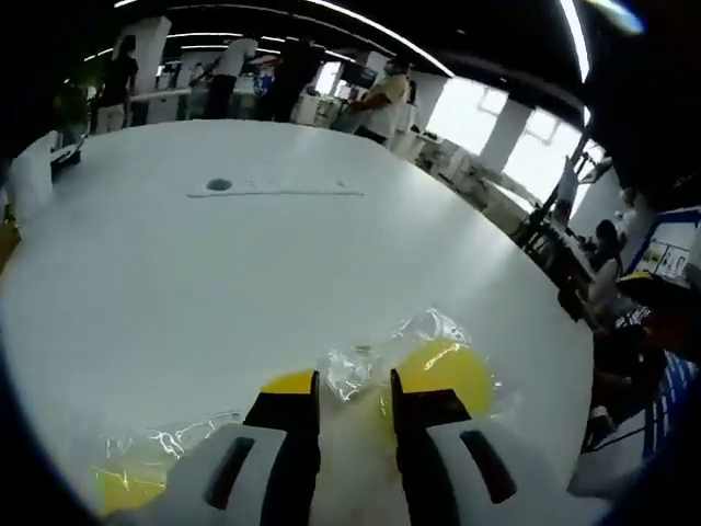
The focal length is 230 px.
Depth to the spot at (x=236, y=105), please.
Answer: 215.0 cm, roughly.
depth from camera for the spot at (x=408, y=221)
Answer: Depth: 38.9 cm.
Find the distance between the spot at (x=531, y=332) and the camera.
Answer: I'd estimate 27.0 cm.
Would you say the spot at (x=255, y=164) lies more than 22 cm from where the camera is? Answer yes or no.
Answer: yes
